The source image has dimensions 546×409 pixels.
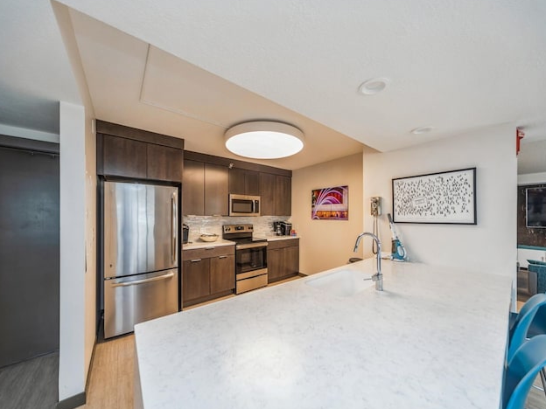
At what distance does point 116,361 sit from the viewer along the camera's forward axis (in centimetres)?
205

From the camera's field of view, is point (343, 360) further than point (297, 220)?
No

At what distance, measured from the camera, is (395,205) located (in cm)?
263

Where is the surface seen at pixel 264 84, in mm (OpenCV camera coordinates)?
(-51, -726, 1343)

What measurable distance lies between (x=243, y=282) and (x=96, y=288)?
6.35 feet

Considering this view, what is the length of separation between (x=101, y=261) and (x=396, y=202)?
336cm

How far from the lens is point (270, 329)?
1.02m

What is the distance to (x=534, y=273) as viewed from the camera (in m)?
3.32

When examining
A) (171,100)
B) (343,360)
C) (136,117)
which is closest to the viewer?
(343,360)

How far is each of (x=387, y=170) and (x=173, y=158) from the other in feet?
8.72

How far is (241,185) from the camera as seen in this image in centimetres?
400

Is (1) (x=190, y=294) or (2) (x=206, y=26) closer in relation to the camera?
(2) (x=206, y=26)

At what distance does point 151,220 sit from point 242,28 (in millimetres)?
2305

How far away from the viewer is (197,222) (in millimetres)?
3737

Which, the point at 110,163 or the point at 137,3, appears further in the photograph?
the point at 110,163

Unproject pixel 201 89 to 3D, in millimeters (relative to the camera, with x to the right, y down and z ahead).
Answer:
(-549, -885, 1707)

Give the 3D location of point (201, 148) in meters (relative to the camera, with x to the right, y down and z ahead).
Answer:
(-1.04, -0.82, 3.23)

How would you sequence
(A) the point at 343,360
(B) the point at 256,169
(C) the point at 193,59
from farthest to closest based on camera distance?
(B) the point at 256,169 > (C) the point at 193,59 > (A) the point at 343,360

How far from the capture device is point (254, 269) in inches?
150

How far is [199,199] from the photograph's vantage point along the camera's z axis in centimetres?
348

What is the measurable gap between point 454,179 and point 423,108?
0.97 m

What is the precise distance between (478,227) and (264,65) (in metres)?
2.35

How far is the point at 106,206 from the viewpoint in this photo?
2.36 meters
